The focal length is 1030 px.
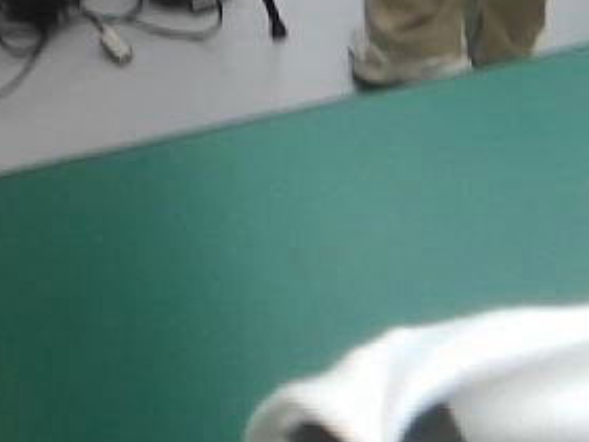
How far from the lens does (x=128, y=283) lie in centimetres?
54.9

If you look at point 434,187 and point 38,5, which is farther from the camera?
point 38,5

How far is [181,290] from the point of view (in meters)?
0.542

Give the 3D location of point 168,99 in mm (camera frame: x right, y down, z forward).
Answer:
(-213, -208, 1790)

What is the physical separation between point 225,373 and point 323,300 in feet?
0.203

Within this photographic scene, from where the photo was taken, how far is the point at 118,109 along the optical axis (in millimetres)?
1786

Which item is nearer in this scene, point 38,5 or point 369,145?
point 369,145

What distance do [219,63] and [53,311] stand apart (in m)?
1.325

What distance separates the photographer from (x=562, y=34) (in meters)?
1.730

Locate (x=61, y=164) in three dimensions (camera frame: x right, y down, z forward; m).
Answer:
(-0.133, -0.033, 0.609)

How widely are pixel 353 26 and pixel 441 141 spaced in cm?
129.8

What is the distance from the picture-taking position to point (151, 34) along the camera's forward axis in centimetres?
189.5

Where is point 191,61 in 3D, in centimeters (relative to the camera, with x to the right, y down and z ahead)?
(-18.0, -28.2, 184.1)

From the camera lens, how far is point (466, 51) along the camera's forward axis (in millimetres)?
1577

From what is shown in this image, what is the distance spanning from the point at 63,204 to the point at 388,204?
0.181m

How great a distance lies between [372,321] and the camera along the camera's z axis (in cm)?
51.7

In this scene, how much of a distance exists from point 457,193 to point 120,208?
186mm

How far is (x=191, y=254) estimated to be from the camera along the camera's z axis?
0.556 metres

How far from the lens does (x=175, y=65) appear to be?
183.8 cm

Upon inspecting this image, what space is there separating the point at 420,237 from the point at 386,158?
0.197 ft

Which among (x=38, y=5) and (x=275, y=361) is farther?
(x=38, y=5)
